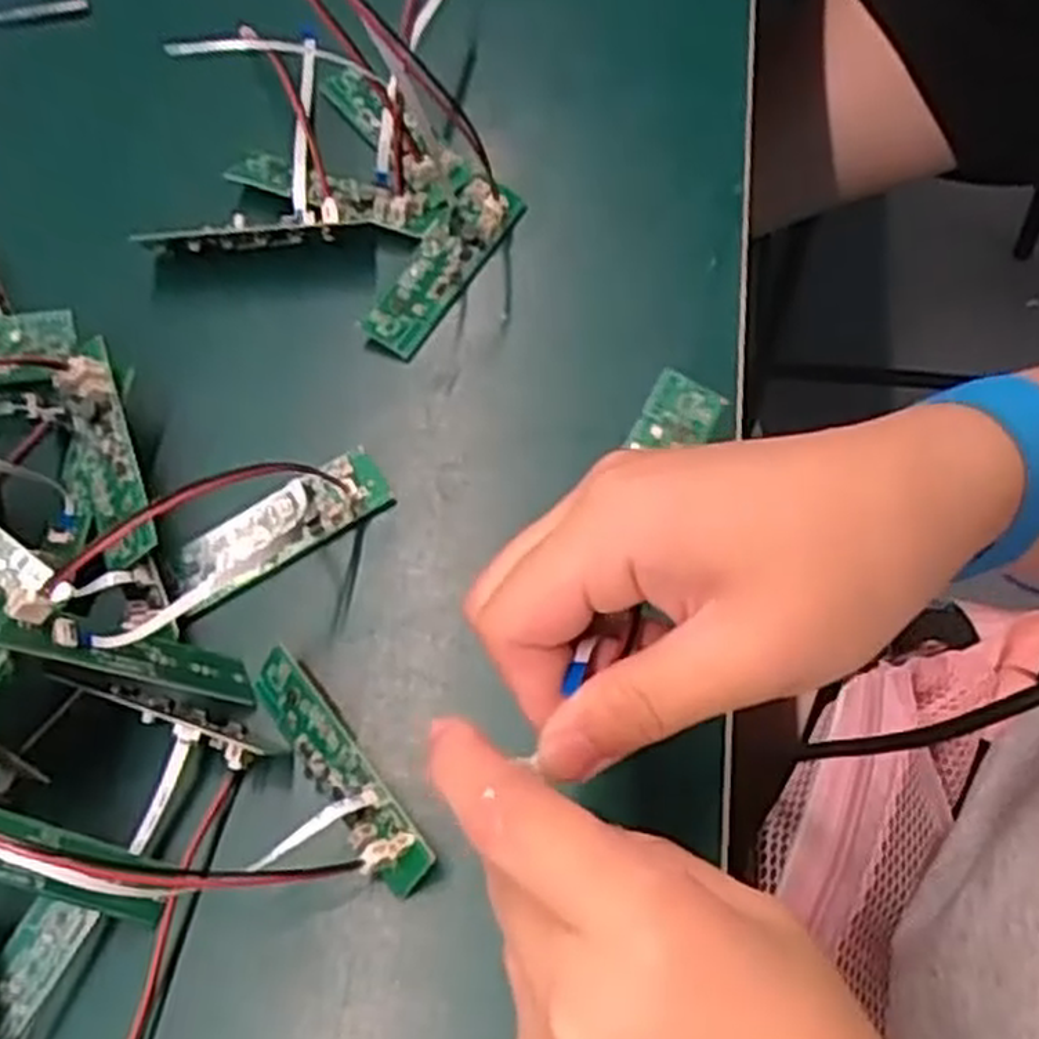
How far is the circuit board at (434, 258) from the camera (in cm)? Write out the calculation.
Edges: (504, 186), (375, 348)
Real size ~ 7.7 cm
Size in the image = sqrt((504 - 375)**2 + (348 - 186)**2) = 207 px
Focal length ~ 1060 px
Distance = focal length * real size / size in the image = 1060 * 7.7 / 207 = 39.4 cm
